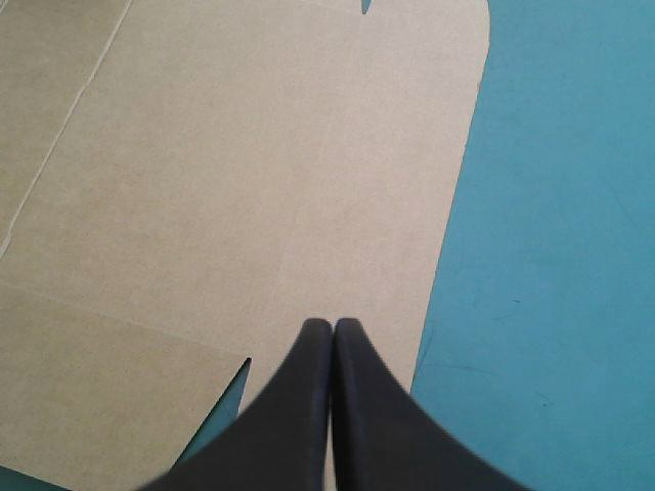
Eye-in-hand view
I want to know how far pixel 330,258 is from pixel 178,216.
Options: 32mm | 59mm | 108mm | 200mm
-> 108mm
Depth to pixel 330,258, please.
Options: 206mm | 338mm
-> 338mm
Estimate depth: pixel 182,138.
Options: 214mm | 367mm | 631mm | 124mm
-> 367mm
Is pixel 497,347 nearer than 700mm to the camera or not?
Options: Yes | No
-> Yes
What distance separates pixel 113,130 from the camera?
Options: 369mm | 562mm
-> 369mm
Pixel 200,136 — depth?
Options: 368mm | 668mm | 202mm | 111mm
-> 368mm
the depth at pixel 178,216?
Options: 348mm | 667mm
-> 348mm
